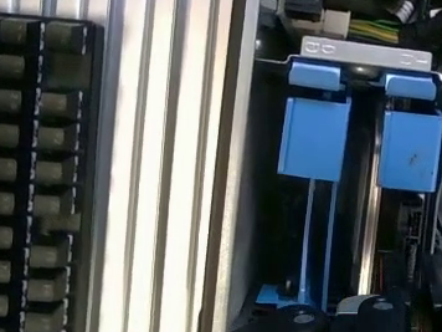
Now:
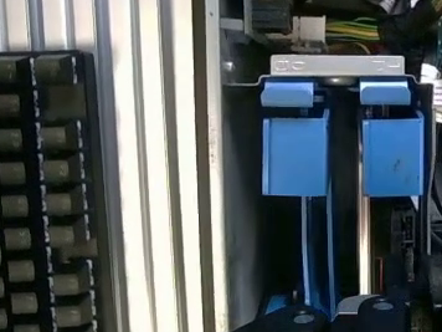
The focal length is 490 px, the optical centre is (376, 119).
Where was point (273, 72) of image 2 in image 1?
[303, 53]
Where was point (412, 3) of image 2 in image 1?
[432, 13]
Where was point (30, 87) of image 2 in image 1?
[36, 51]
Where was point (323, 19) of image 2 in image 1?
[348, 14]
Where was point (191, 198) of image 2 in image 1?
[183, 184]
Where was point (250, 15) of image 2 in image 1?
out of view
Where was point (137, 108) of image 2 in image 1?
[140, 87]
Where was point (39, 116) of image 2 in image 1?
[40, 81]
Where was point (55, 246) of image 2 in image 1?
[38, 216]
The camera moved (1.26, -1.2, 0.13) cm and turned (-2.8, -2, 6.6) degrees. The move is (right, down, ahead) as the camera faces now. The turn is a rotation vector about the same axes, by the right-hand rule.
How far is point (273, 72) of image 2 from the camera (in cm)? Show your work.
In image 1: (303, 53)
Lens distortion: small
With the camera's turn undone = (303, 53) rotated by (2.8, 2, -6.6) degrees = (311, 37)
Parallax in x = 311 - 273 = 38 px
Pixels from centre = 311 - 376 = -65 px
Depth = (focal length * move right - pixels from centre * move ahead) / parallax = (490 * 1.26 - (-65) * 0.13) / 38 = (617.4 - (-8.45)) / 38 = 625.85 / 38 = 16.5 cm
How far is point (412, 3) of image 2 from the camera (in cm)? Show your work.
In image 1: (432, 13)
Lens distortion: small
With the camera's turn undone = (432, 13) rotated by (2.8, 2, -6.6) degrees = (436, -20)
Parallax in x = 436 - 412 = 24 px
Pixels from centre = 436 - 376 = 60 px
Depth = (focal length * move right - pixels from centre * move ahead) / parallax = (490 * 1.26 - 60 * 0.13) / 24 = (617.4 - 7.8) / 24 = 609.6 / 24 = 25.4 cm
